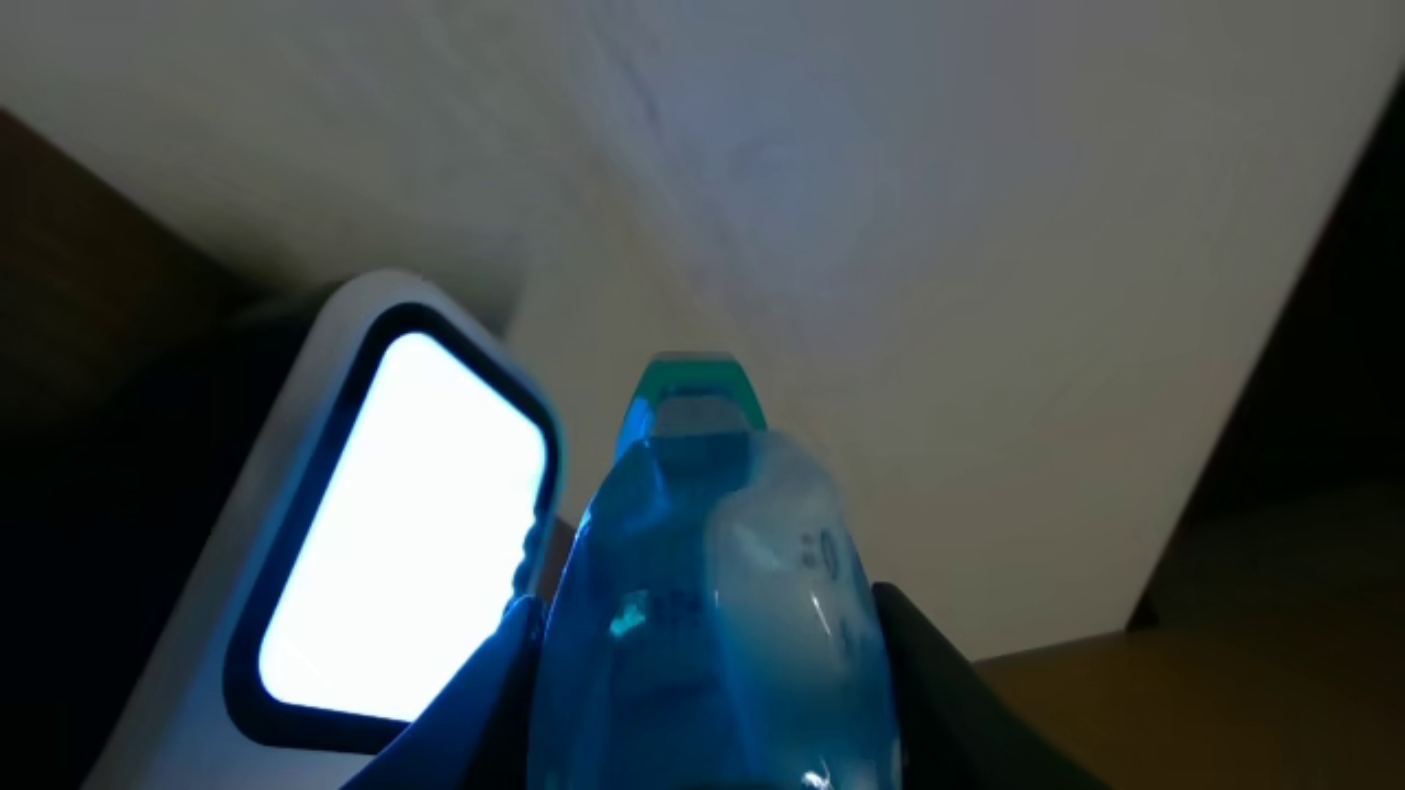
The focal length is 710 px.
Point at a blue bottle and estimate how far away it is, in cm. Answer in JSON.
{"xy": [714, 687], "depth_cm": 7.0}
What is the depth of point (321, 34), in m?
0.15
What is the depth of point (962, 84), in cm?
19.3
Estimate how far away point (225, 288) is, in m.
0.21
